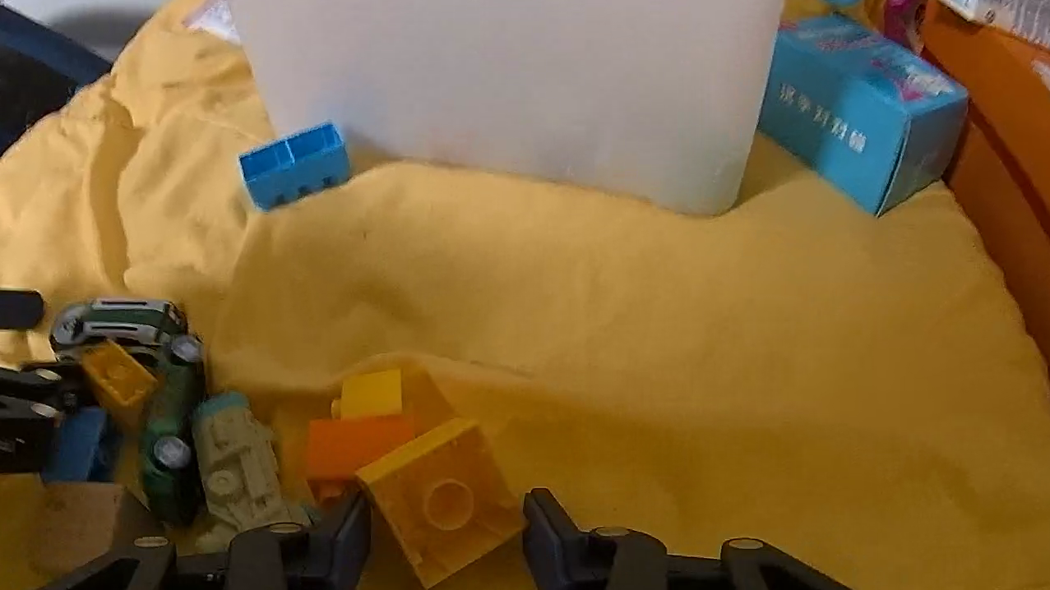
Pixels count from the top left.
[request] Who's closer to the camera, the white plastic bin or the yellow brick near (437, 490)?
a) the yellow brick
b) the white plastic bin
[reply] a
[request] Width across the yellow brick near (437, 490), please.
a) 2.7 centimetres
b) 19.7 centimetres
c) 10.1 centimetres
d) 5.2 centimetres
[reply] a
[request] What's the as-the-crow-flies distance from the orange box near (341, 445) to the white plastic bin near (566, 15)?
a) 3.9 centimetres
b) 1.9 centimetres
c) 16.6 centimetres
d) 8.0 centimetres
[reply] c
